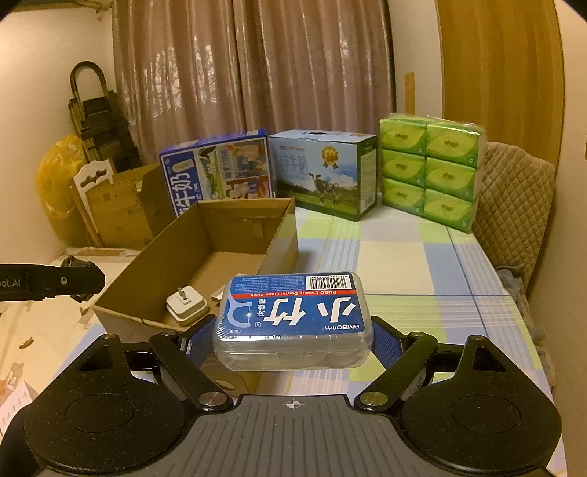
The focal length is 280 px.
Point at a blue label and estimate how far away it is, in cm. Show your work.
Pixel: (308, 303)
Edges: (224, 307), (358, 302)
Size in the image = √((358 - 224)² + (307 - 302)²) = 134 px
True size ≈ 6.6 cm
Depth = focal length × true size / size in the image = 280 × 6.6 / 134 = 13.8 cm
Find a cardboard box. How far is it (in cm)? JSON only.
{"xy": [221, 239], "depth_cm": 59.6}
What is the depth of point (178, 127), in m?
1.600
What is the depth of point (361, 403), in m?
0.056
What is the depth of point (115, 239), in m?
1.267
